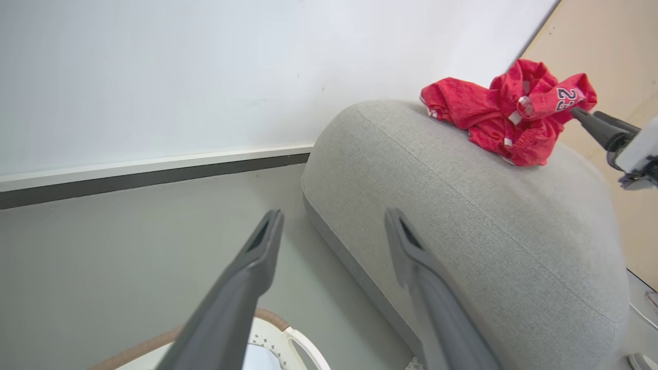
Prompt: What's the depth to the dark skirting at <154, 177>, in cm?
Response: ~55.9 cm.

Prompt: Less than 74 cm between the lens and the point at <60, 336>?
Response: Yes.

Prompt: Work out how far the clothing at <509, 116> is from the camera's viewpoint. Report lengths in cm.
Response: ~40.6 cm.

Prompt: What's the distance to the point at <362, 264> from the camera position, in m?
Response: ~0.474 m.

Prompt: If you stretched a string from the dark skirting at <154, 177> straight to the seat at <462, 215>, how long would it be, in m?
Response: ~0.623 m.

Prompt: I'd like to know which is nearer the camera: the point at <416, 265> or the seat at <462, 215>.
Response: The point at <416, 265>.

